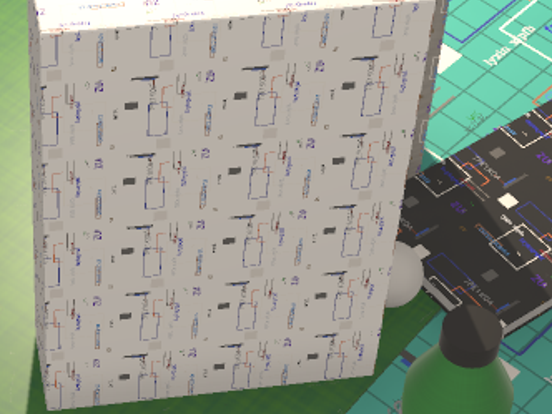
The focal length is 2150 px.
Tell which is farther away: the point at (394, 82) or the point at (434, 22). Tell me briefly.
The point at (434, 22) is further away.

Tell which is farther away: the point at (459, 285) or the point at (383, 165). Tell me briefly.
The point at (459, 285) is further away.

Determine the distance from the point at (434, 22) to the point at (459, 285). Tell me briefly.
About 0.5 feet.

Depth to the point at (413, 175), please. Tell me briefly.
4.4 feet or so.

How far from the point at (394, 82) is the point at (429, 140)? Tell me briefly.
They're about 1.0 feet apart.

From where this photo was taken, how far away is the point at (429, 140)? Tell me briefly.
4.5 feet.

